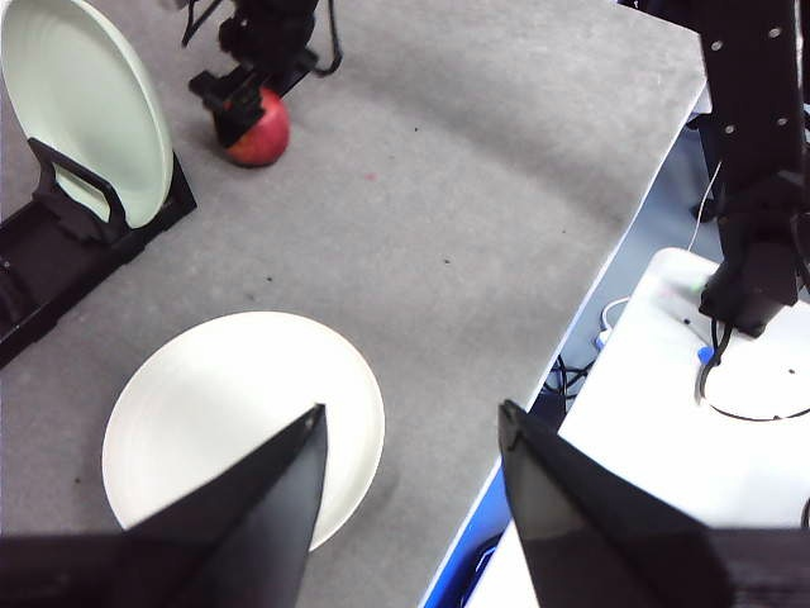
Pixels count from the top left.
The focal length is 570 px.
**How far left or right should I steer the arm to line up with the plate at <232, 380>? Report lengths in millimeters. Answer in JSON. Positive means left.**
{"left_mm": 148}

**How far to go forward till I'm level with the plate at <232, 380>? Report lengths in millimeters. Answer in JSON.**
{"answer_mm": 301}

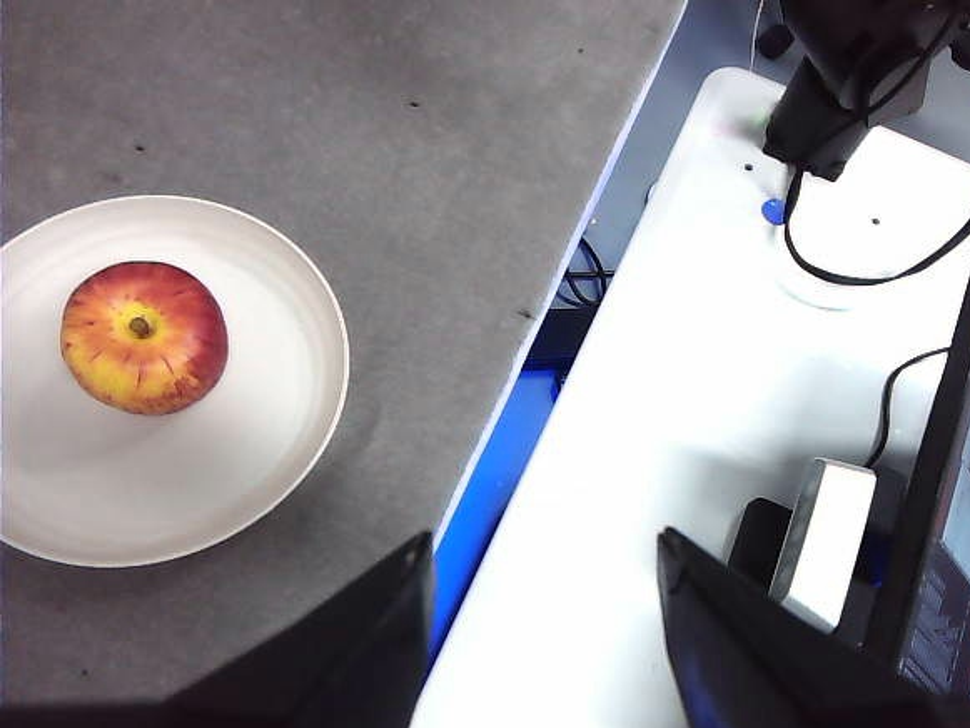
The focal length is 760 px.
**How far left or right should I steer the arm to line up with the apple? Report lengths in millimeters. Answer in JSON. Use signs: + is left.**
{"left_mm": 188}

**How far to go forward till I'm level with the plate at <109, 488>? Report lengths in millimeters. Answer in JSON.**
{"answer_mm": 224}

